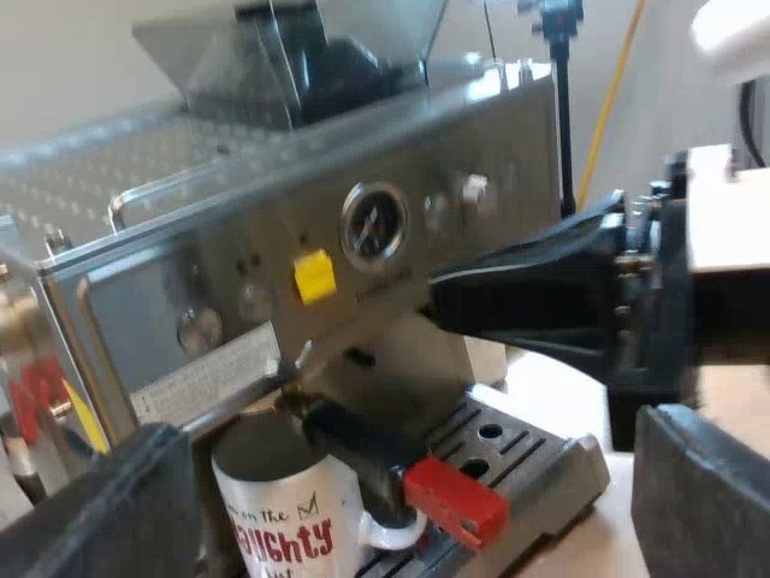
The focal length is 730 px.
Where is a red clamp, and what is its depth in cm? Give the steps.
Location: (458, 502)
Opposite edges: (408, 470), (500, 532)
Size in the image = √((500 - 408)² + (532 - 470)²) = 111 px
Physical size ≈ 4.8 cm
Depth = focal length × physical size / size in the image = 730 × 4.8 / 111 = 31.6 cm
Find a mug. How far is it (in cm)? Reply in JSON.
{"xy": [297, 514], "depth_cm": 41.4}
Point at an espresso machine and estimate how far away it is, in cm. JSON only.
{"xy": [229, 246], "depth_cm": 30.8}
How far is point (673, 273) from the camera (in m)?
0.217
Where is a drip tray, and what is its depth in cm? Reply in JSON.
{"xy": [551, 476], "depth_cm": 51.1}
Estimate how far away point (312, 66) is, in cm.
38.7
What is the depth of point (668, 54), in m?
1.525
